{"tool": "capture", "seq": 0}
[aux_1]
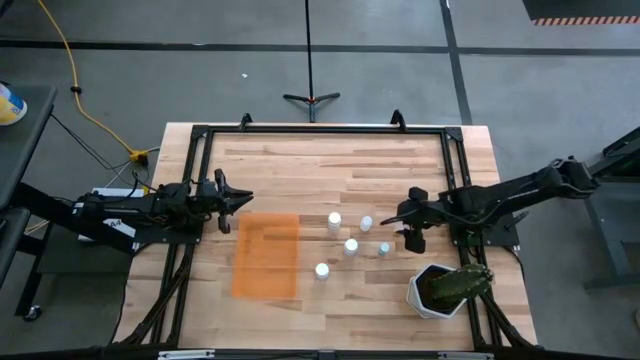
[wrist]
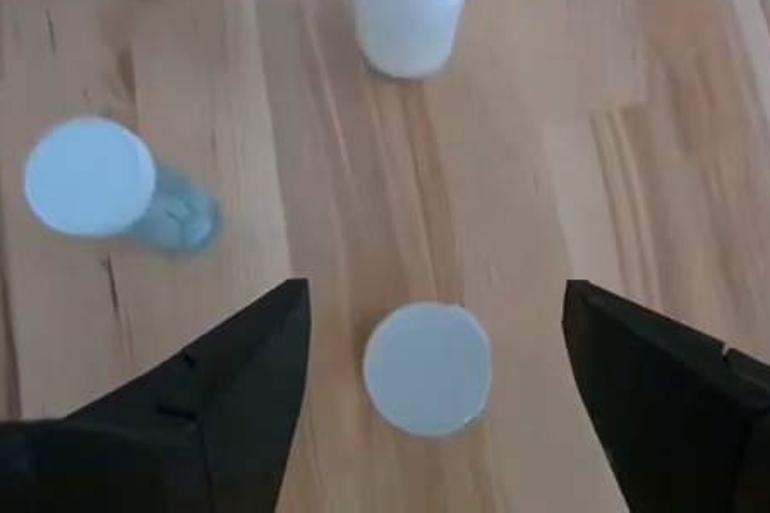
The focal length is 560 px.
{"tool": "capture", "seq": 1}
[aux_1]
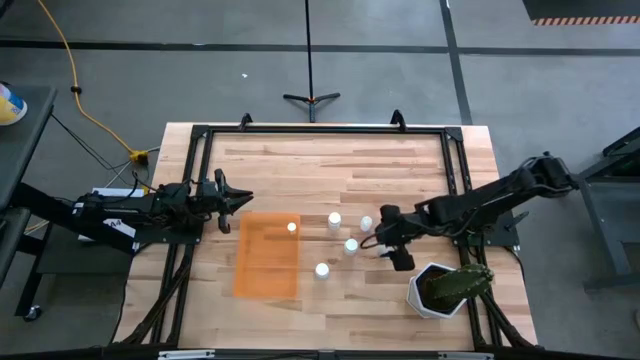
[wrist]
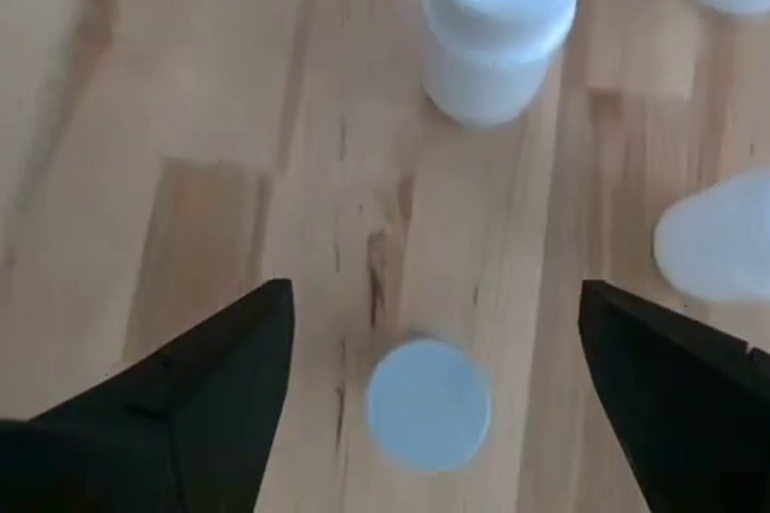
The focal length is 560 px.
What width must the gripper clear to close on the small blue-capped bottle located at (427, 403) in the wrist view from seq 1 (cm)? 2.5cm
